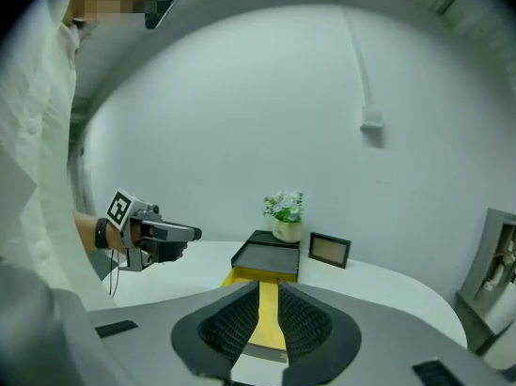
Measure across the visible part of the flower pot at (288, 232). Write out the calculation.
True size ≈ 10.8 cm
Endpoints: (272, 229), (300, 234)
Apparent size = √((300 - 272)² + (234 - 229)²) = 28 px
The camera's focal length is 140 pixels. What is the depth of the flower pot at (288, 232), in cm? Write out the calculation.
Distance = focal length · true size / apparent size = 140 · 10.8 / 28 = 54.0 cm
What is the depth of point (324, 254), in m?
0.51
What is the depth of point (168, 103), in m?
0.63
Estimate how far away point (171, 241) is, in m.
0.25
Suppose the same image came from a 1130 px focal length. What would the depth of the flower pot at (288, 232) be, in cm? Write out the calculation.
Distance = focal length · true size / apparent size = 1130 · 10.8 / 28 = 435.9 cm
